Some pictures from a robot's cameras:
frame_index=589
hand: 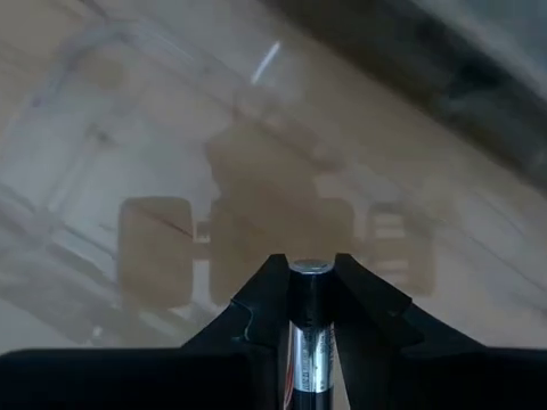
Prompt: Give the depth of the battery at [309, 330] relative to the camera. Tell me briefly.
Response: 91 mm from the camera.

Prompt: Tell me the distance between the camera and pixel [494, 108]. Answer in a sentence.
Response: The depth is 122 mm.

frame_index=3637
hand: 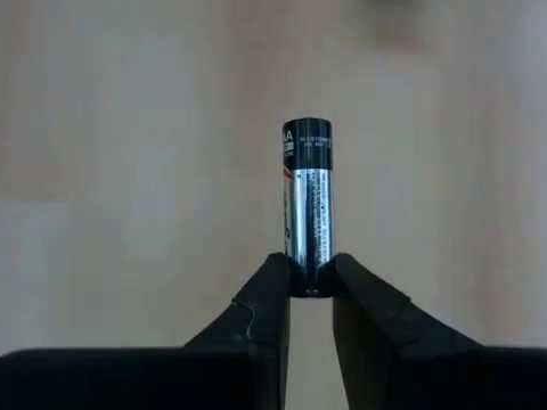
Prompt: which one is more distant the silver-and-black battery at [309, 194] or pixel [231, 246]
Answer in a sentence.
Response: I think pixel [231, 246].

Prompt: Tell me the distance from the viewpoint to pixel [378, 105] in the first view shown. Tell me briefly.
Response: Estimated at 122 mm.

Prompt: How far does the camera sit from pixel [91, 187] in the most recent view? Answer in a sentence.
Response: It's 170 mm away.

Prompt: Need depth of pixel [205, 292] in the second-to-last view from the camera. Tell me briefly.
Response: 128 mm, roughly.

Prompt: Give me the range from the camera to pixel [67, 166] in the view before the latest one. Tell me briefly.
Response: 122 mm, roughly.

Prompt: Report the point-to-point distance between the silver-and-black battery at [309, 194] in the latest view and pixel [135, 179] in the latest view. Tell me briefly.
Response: About 106 mm, straight-line.

